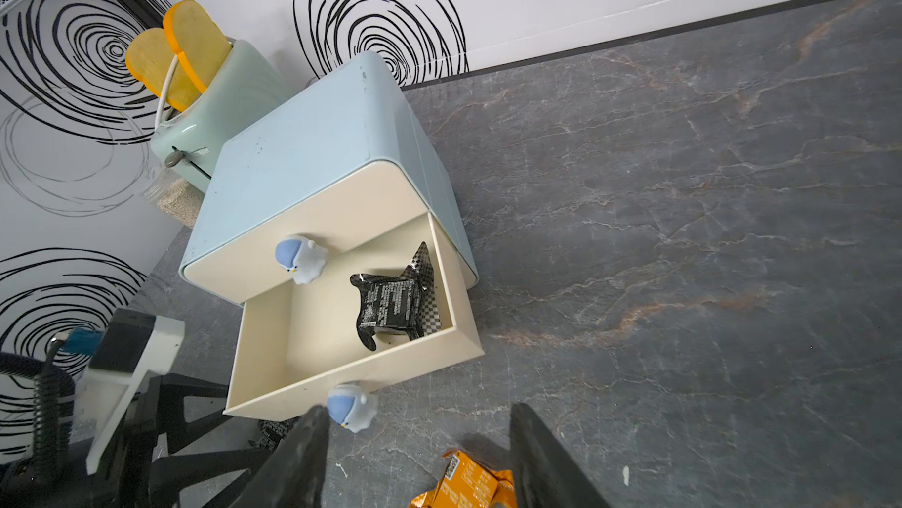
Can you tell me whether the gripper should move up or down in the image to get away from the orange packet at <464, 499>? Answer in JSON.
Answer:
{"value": "up"}
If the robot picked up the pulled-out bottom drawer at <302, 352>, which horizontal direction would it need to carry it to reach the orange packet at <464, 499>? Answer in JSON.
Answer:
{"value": "right"}
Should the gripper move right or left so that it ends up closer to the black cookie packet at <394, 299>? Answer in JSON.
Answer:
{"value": "left"}
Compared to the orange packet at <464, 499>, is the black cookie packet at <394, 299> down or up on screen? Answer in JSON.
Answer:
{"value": "up"}
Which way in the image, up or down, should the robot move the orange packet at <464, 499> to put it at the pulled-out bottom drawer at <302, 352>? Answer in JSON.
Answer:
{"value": "up"}
